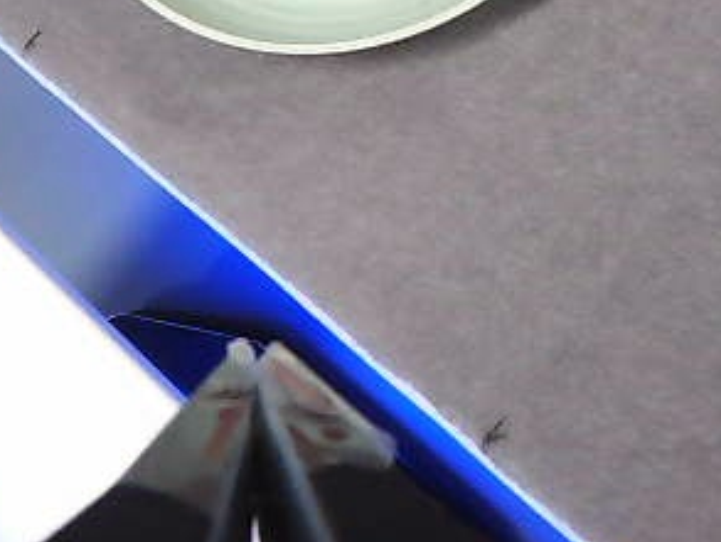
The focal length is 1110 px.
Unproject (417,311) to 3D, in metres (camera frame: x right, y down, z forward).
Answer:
(0.018, 0.013, 0.363)

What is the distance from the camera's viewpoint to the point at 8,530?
1.209 feet

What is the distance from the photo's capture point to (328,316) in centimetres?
36.7

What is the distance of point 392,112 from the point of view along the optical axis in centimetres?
37.7

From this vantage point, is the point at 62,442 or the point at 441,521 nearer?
the point at 441,521

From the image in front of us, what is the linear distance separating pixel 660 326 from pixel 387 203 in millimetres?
92

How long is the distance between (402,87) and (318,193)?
4.6 cm

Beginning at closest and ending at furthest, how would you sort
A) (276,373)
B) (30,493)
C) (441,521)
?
(441,521), (276,373), (30,493)

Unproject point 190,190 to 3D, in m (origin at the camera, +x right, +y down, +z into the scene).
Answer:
(-0.059, -0.028, 0.382)

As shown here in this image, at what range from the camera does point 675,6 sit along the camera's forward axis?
0.37 metres

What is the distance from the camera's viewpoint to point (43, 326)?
0.38 meters

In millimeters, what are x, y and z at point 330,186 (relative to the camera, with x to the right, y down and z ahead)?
(-10, -29, 375)

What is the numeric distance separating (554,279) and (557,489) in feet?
0.21

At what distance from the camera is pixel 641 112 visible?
36.3 centimetres

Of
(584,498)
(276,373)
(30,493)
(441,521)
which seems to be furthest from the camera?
(30,493)

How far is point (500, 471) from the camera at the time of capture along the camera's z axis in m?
0.35

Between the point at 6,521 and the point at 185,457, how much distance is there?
0.29m

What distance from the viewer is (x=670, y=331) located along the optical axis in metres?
0.35

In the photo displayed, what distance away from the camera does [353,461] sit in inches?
4.10

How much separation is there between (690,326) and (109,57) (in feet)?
0.71

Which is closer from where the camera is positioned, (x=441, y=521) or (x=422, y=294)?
(x=441, y=521)

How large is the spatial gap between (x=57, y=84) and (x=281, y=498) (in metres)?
0.32

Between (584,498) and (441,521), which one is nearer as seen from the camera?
(441,521)
